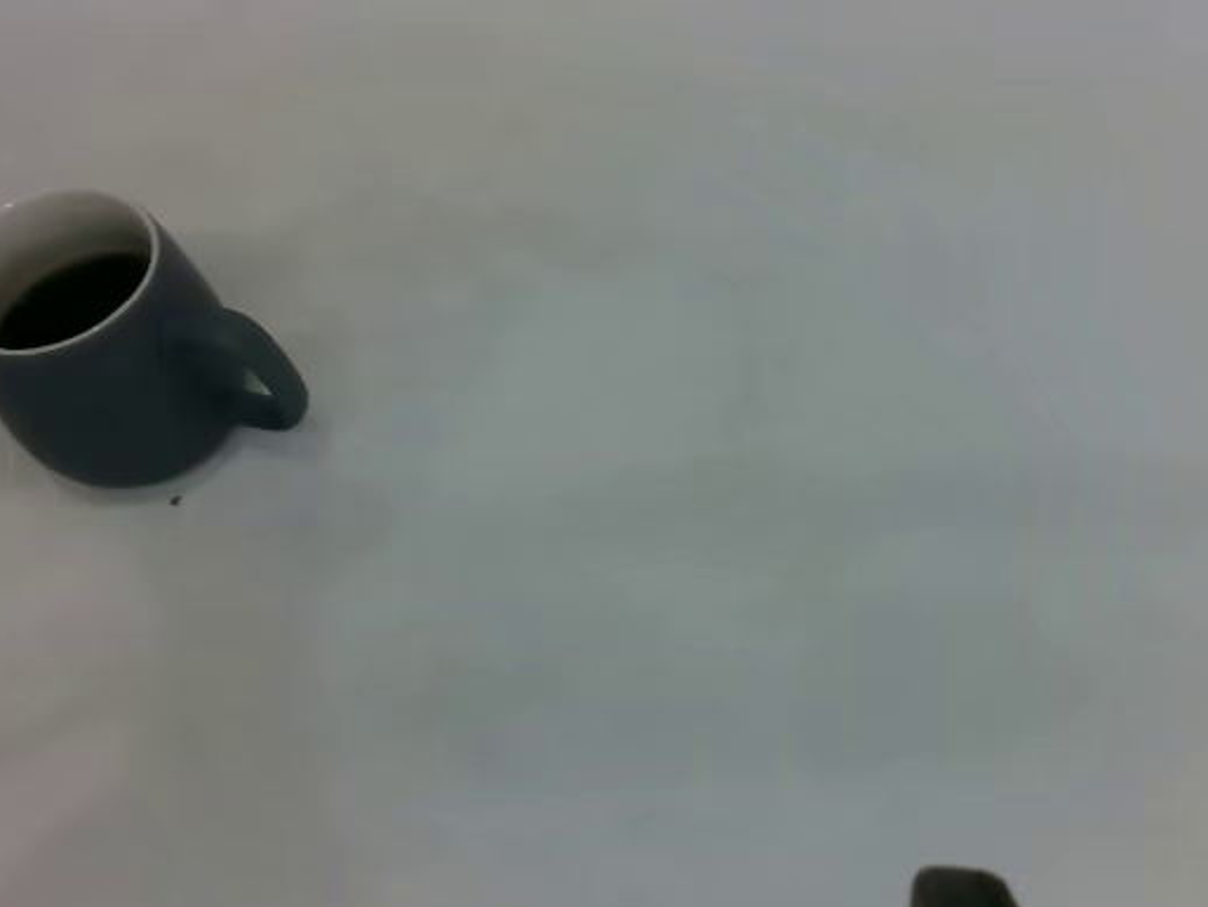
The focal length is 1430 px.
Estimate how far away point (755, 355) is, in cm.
58.0
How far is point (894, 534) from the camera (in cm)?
53.7
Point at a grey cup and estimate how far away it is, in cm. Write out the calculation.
Location: (104, 353)
Opposite edges: (21, 444), (197, 267)
Size in the image = √((197 − 21)² + (444 − 267)²) = 250 px
Real size ≈ 9.2 cm
Distance from the camera = focal length × real size / size in the image = 1430 × 9.2 / 250 = 52.6 cm
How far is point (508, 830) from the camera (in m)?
0.488
